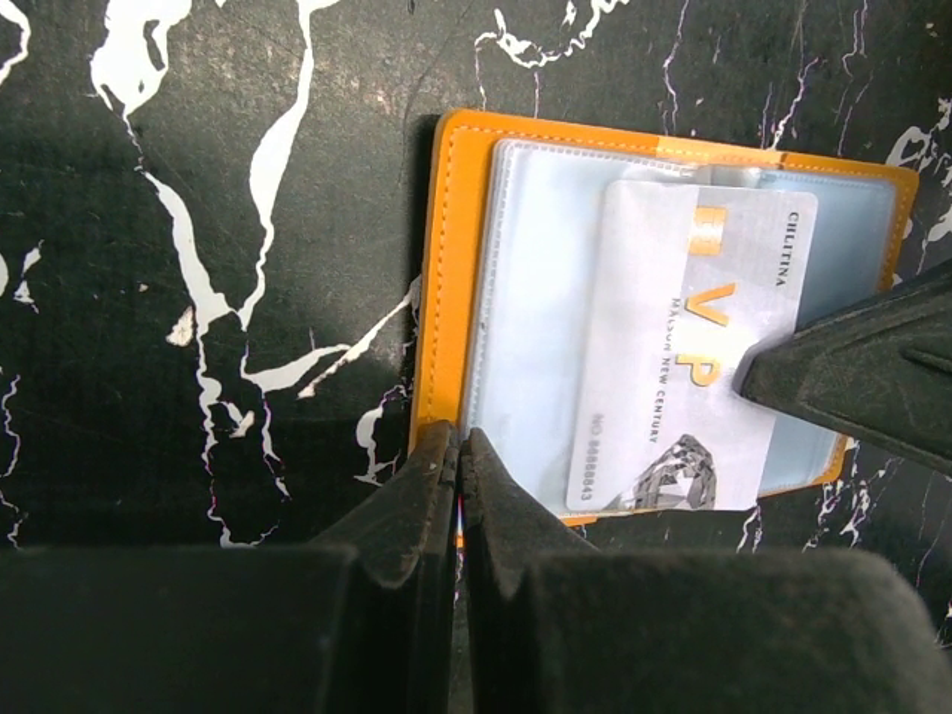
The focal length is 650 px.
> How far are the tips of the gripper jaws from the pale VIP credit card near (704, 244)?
roughly 7.6 cm
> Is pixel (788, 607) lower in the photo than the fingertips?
yes
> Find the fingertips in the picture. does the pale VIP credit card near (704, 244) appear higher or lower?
higher
